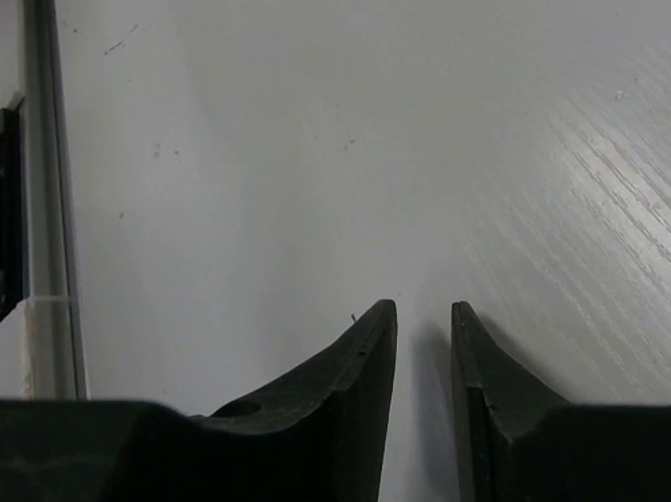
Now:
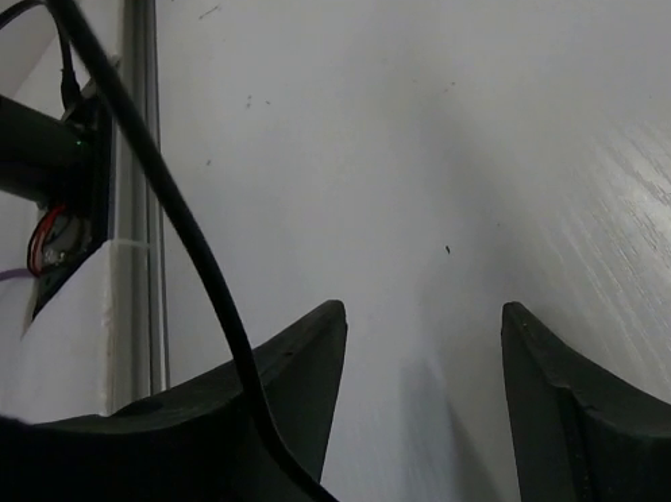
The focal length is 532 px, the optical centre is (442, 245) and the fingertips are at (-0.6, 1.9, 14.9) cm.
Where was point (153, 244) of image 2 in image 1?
[73, 297]
